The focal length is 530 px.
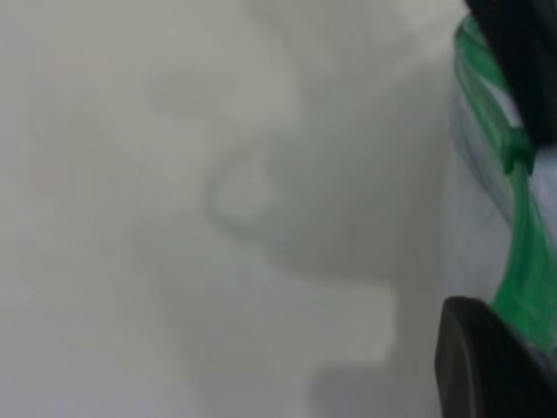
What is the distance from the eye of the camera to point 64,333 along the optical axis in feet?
0.952

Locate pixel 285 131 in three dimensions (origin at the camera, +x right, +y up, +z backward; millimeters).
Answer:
(1, 48, -303)

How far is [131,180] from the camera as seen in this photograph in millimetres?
312

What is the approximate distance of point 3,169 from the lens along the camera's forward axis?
12.99 inches

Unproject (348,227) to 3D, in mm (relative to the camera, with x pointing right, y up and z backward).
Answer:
(34, -6, -280)

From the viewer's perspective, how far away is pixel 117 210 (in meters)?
0.308

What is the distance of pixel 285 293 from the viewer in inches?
10.83

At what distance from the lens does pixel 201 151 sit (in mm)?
310

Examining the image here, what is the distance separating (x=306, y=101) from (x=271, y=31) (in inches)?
2.11

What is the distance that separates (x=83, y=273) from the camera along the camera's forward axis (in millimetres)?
299

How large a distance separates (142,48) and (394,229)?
196 mm

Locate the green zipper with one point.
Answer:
[522, 252]

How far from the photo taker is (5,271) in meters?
0.308

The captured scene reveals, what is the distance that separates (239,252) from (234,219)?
1.9 cm

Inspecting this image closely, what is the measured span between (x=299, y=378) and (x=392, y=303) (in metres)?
0.058
